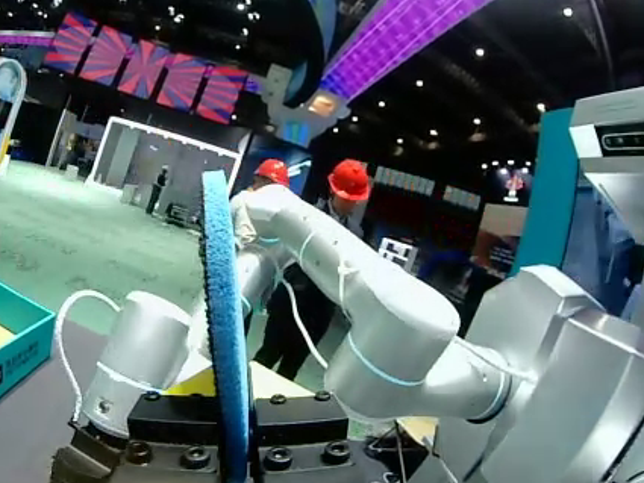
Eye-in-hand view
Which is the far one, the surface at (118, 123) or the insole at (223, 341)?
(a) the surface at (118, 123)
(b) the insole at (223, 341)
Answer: (a) the surface at (118, 123)
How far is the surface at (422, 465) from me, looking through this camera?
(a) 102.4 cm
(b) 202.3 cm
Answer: (a) 102.4 cm
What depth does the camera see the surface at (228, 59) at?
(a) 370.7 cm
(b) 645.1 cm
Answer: (b) 645.1 cm
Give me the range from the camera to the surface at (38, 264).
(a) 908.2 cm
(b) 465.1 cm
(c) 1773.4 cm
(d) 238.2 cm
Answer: (d) 238.2 cm
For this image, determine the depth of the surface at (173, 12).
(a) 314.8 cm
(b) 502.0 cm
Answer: (b) 502.0 cm
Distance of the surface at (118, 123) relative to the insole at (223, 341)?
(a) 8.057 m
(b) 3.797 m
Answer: (a) 8.057 m
